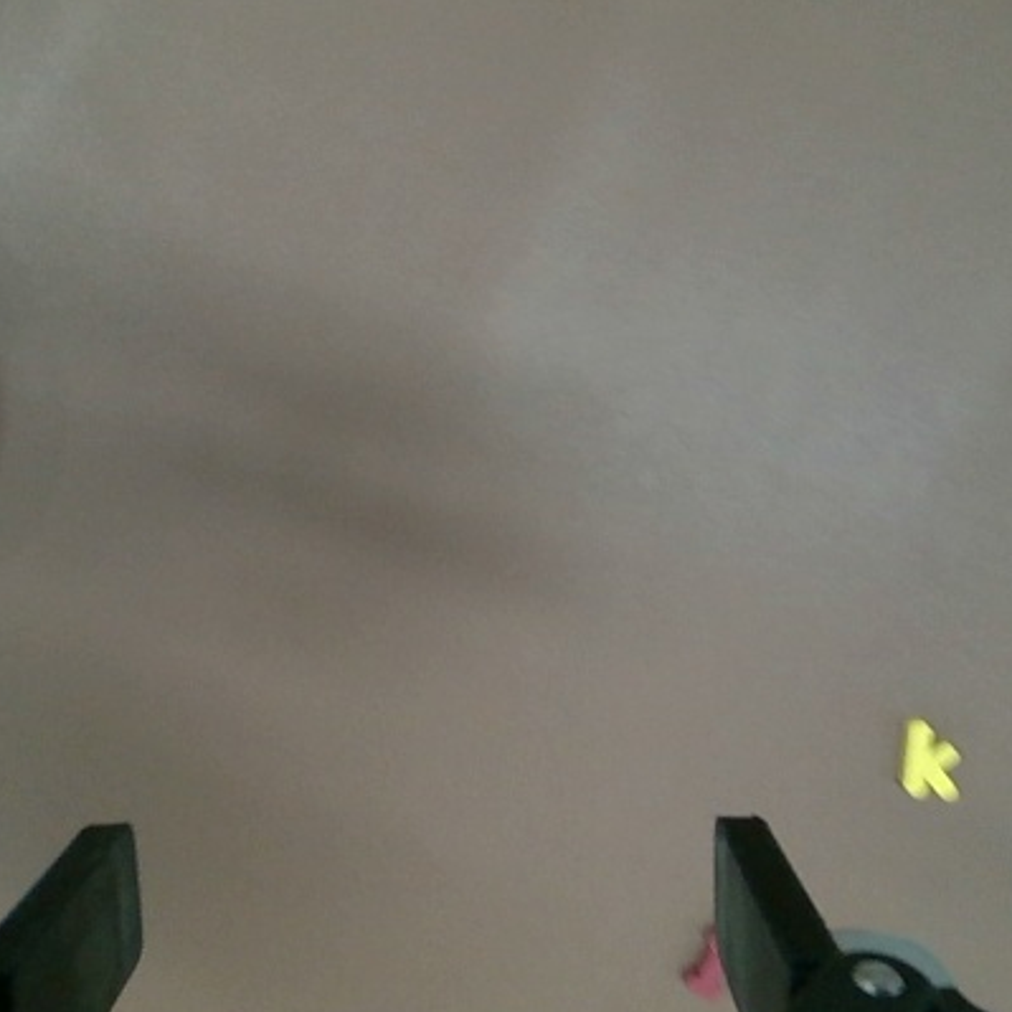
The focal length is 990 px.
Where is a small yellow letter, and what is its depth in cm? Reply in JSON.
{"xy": [932, 759], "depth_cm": 42.9}
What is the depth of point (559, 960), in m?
0.45
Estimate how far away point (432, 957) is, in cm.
45.6
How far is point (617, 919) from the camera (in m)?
0.45
